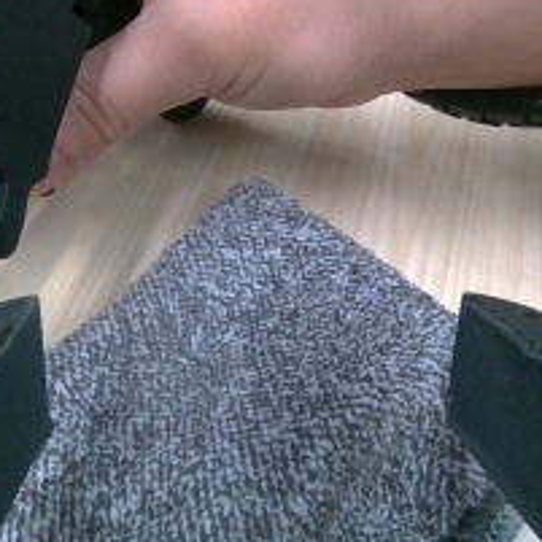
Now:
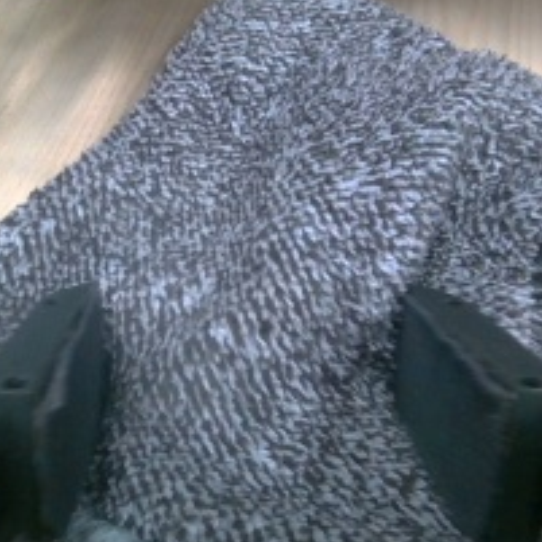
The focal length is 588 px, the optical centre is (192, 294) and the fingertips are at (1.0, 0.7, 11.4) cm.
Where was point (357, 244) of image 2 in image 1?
[269, 484]
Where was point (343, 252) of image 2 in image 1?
[256, 490]
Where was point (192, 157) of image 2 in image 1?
[145, 364]
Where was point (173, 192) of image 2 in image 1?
[116, 393]
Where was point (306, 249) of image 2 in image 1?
[222, 488]
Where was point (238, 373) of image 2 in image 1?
out of view
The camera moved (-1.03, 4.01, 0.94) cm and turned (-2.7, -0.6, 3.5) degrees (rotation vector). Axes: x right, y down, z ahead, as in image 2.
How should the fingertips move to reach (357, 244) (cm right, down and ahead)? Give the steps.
In image 1: (269, 484)
Lens distortion: small
Without the rotation = (269, 484) rotated by (2.7, 0.6, -3.5) degrees = (285, 449)
Disparity in y = 449 - 244 = 205 px
Pixels from centre = 449 - 294 = 155 px
Depth = (focal length * move down - pixels from centre * move ahead) / disparity = (588 * 4.01 - 155 * 0.94) / 205 = (2357.88 - 145.7) / 205 = 2212.18 / 205 = 10.8 cm
Right of the camera = (x - centre x) * depth / focal length = (357 - 192) * 10.8 / 588 = 3.0 cm
Down from the camera = (y - centre y) * depth / focal length = (244 - 294) * 10.8 / 588 = -0.9 cm
From the fingertips = (right, down, depth) - fingertips = (3.0, -0.9, 10.8) - (1.0, 0.7, 11.4) = (2.0, -1.6, -0.6) cm
Would the fingertips close on that exact spot? maybe
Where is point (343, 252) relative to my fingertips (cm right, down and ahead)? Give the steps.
In image 1: (256, 490)
Lens distortion: small
Without the rotation = (256, 490) rotated by (2.7, 0.6, -3.5) degrees = (272, 456)
Disparity in y = 456 - 252 = 204 px
Pixels from centre = 456 - 294 = 162 px
Depth = (focal length * move down - pixels from centre * move ahead) / disparity = (588 * 4.01 - 162 * 0.94) / 204 = (2357.88 - 152.28) / 204 = 2205.6 / 204 = 10.8 cm
Right of the camera = (x - centre x) * depth / focal length = (343 - 192) * 10.8 / 588 = 2.8 cm
Down from the camera = (y - centre y) * depth / focal length = (252 - 294) * 10.8 / 588 = -0.8 cm
From the fingertips = (right, down, depth) - fingertips = (2.8, -0.8, 10.8) - (1.0, 0.7, 11.4) = (1.8, -1.5, -0.6) cm
Would the fingertips close on that exact spot? maybe
